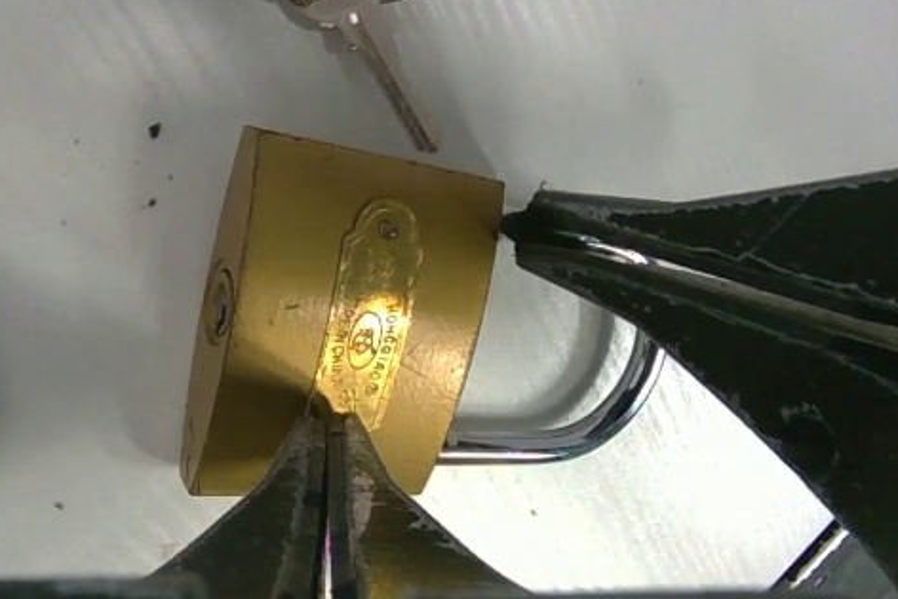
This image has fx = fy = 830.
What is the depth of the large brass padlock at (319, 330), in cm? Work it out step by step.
True size ~ 5.1 cm
Edge pixels: (205, 306), (469, 363)
Apparent size = sqrt((469 - 205)**2 + (363 - 306)**2) = 270 px
Distance = focal length * true size / apparent size = 830 * 5.1 / 270 = 15.7 cm
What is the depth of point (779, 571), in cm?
24.7
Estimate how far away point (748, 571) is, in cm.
24.1
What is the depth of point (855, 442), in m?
0.10
